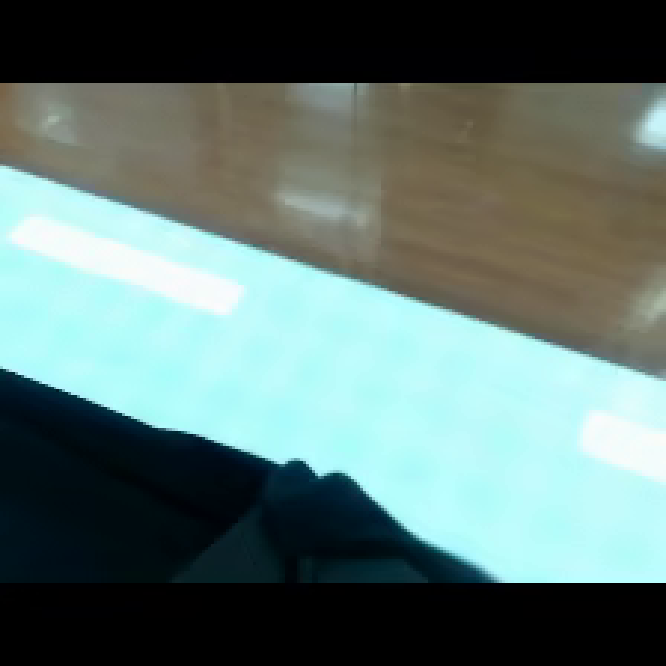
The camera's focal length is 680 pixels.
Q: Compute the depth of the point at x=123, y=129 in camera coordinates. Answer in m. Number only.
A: 0.632
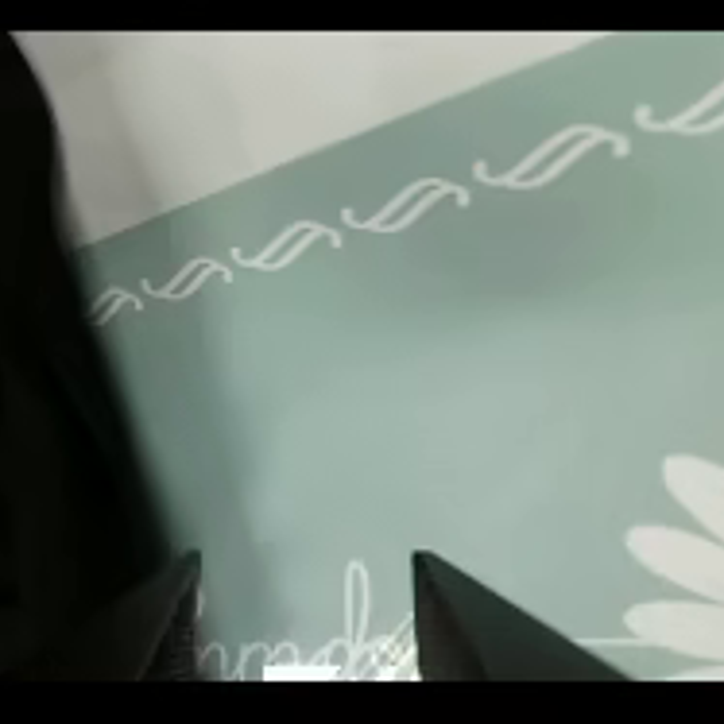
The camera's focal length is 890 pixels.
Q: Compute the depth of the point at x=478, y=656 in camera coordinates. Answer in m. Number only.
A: 0.148
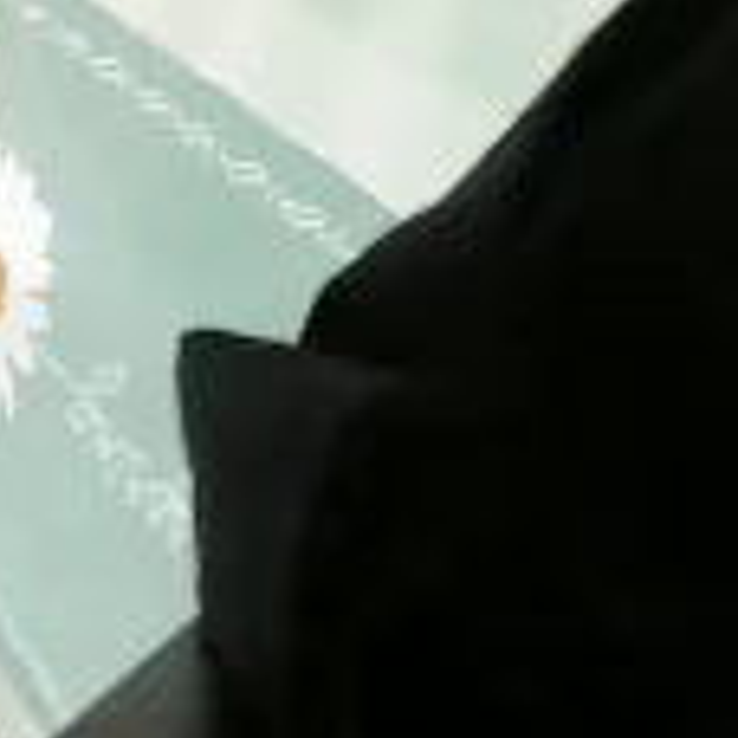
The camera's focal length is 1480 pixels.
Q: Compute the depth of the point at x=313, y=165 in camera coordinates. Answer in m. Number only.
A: 0.457
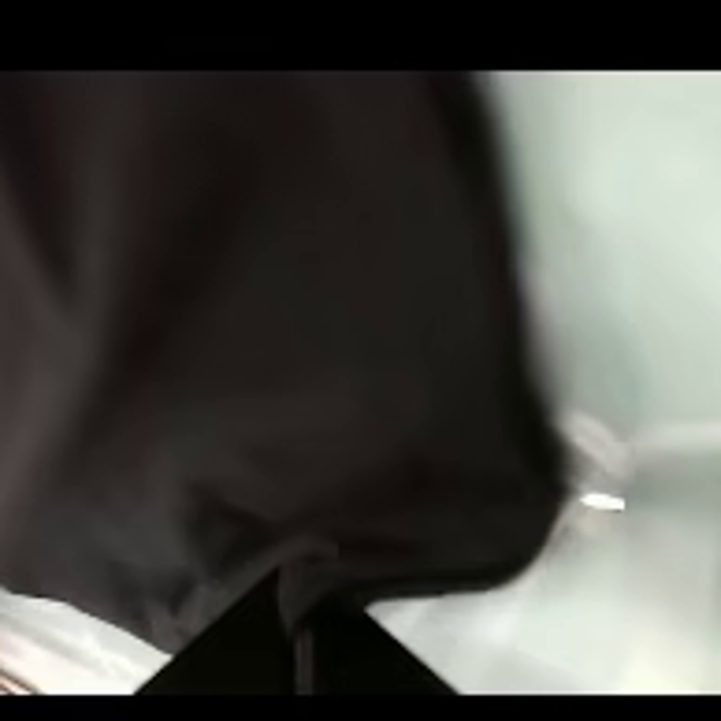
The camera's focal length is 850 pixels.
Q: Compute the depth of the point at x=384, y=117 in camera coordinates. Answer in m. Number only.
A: 0.137
